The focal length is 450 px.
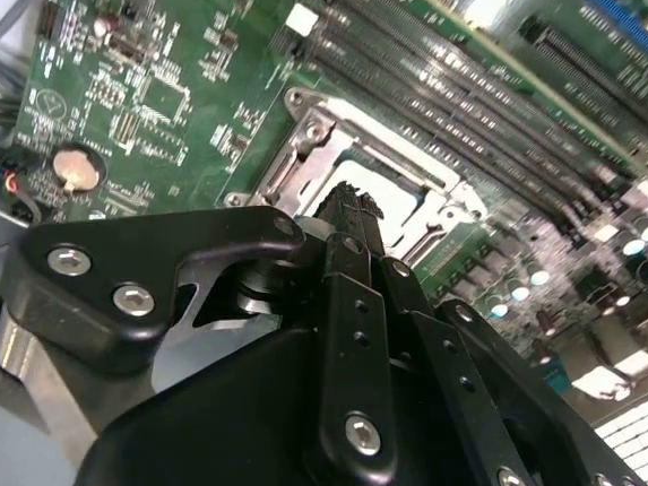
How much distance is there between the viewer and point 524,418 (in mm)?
95

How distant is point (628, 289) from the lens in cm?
22.1

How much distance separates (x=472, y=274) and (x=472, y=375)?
0.443 ft

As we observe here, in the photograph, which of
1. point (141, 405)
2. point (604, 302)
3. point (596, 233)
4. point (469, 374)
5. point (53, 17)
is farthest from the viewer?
point (604, 302)

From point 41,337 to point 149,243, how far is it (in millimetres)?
23

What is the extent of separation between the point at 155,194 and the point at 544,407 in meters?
0.176

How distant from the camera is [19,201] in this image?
0.203 m

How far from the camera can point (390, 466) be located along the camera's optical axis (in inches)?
2.40

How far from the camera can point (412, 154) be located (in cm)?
18.6

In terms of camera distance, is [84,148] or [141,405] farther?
[84,148]

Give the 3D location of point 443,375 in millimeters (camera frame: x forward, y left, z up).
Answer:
(83, -22, -24)

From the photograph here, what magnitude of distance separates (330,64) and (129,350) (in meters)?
0.133

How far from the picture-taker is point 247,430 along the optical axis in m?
0.063

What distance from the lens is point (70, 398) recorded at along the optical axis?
6.3 cm

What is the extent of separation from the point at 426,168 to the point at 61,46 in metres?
0.152

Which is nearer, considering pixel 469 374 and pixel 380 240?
pixel 469 374

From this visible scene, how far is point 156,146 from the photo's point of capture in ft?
0.627

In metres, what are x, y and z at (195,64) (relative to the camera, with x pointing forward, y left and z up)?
(0.171, 0.050, 0.069)

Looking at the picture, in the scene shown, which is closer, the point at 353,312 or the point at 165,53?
the point at 353,312

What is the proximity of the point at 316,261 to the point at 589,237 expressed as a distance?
13.2 cm

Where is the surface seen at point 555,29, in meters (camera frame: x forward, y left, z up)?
(0.156, -0.081, 0.074)

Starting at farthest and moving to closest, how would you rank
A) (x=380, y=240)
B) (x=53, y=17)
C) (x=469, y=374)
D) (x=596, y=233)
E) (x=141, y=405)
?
(x=596, y=233) → (x=53, y=17) → (x=380, y=240) → (x=469, y=374) → (x=141, y=405)

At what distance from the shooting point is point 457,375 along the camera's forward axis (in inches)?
3.34
